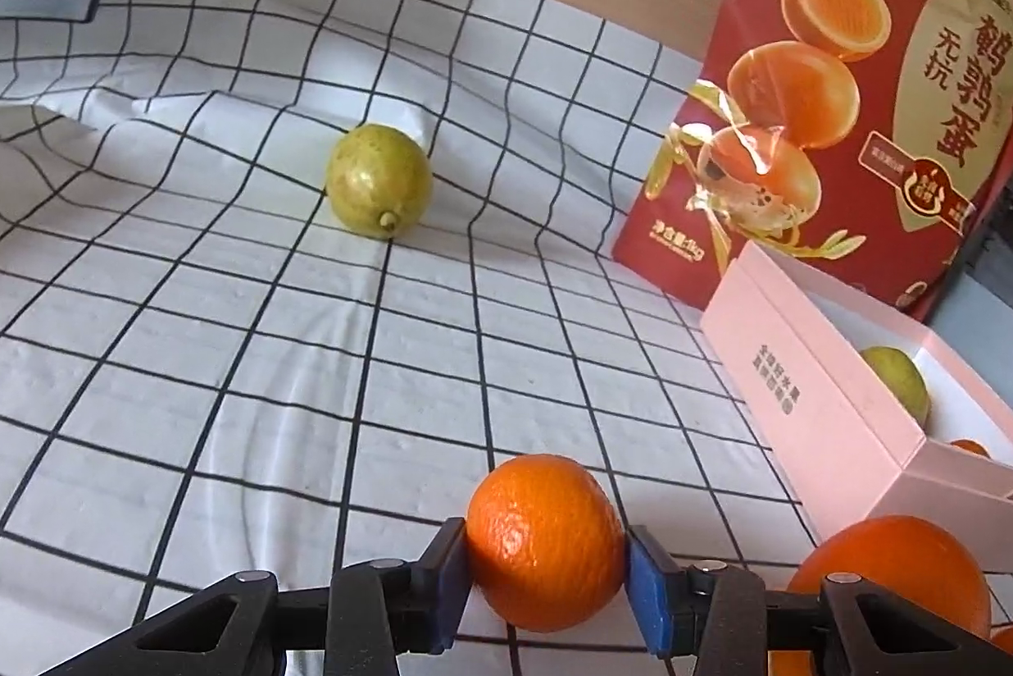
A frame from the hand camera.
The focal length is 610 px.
**Please work out how wide the large orange at column 544, row 532 is.**
about 0.035 metres

**For the log: distance between the cloth at column 153, row 380 and the large orange at column 544, row 532?**
about 0.141 metres

